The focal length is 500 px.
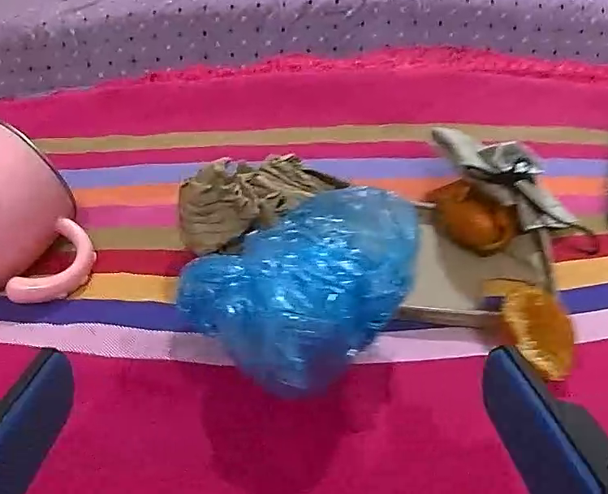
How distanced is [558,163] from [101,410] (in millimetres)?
296

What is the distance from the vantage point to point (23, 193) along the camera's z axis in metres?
0.215

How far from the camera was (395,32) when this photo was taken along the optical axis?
87.0 centimetres

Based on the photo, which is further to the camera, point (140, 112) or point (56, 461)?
point (140, 112)

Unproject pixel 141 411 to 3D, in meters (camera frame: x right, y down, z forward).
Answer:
(-0.063, 0.066, 0.185)

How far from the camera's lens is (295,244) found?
0.572 feet

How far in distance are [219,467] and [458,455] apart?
8.7 centimetres

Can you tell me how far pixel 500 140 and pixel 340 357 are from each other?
216 mm

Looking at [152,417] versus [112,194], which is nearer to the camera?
[152,417]

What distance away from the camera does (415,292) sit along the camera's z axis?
0.228m

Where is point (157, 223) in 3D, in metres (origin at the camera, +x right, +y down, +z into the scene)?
(-0.080, -0.012, 0.269)

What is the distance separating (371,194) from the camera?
0.609ft

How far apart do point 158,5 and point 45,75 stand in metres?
0.298

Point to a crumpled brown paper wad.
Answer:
(231, 200)

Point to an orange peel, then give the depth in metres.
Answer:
(475, 216), 0.231 metres

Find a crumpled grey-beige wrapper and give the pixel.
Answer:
[499,171]

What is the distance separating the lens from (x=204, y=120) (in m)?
0.335

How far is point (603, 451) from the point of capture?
7.1cm

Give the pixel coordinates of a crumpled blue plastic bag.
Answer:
(304, 289)

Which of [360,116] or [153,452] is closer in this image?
[153,452]

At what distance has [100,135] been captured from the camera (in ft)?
1.079
